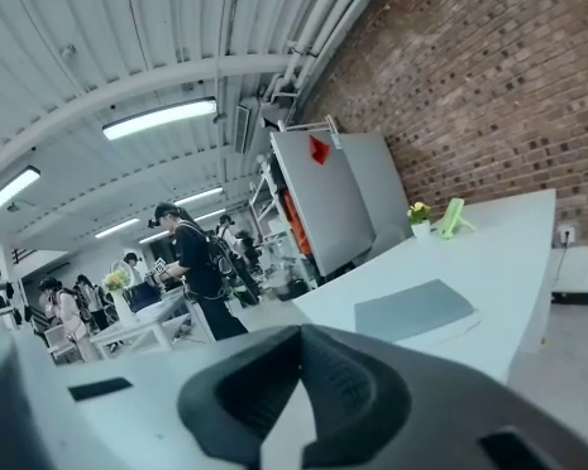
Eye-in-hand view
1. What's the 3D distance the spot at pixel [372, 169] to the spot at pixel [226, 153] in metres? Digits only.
3.28
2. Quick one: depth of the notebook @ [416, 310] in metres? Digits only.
0.34
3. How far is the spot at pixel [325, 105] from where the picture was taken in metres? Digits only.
1.99
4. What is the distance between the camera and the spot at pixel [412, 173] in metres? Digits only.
1.38
